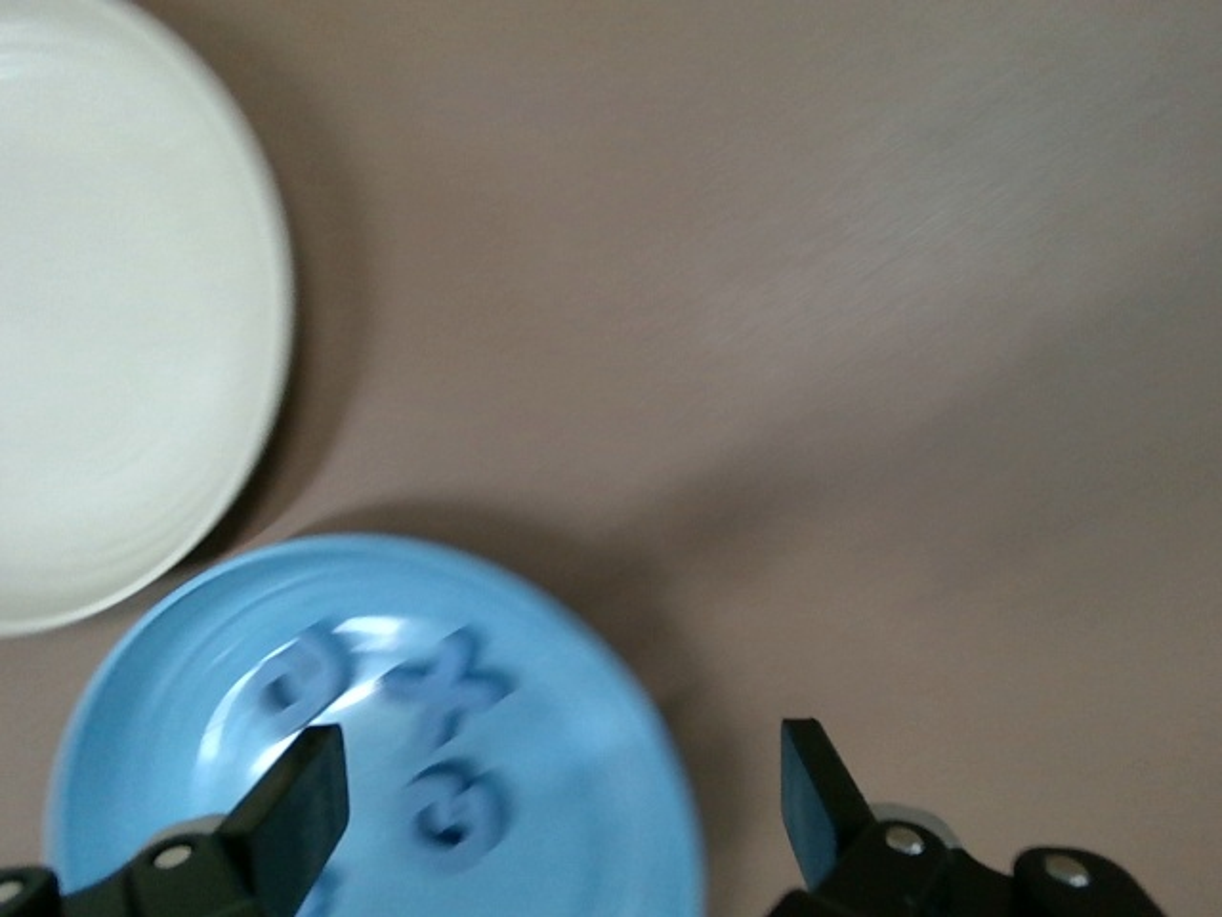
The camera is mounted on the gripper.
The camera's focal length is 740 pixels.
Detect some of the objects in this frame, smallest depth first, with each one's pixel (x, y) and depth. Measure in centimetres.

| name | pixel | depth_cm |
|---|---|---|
| blue plate | [503, 759] | 23.2 |
| white plate | [146, 276] | 24.1 |

